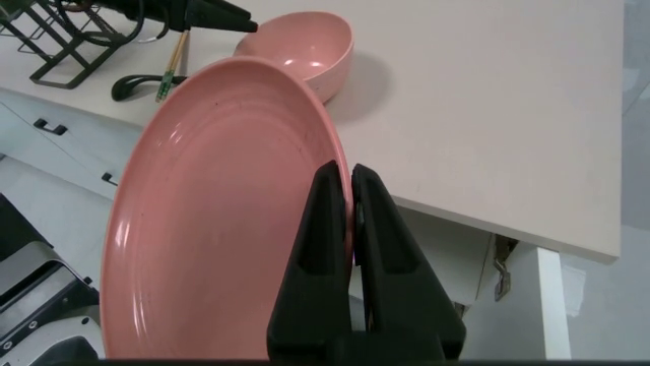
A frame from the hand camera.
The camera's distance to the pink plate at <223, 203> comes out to 179 mm.
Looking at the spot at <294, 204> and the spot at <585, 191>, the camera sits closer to the spot at <294, 204>.
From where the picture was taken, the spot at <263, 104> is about 166 mm away.
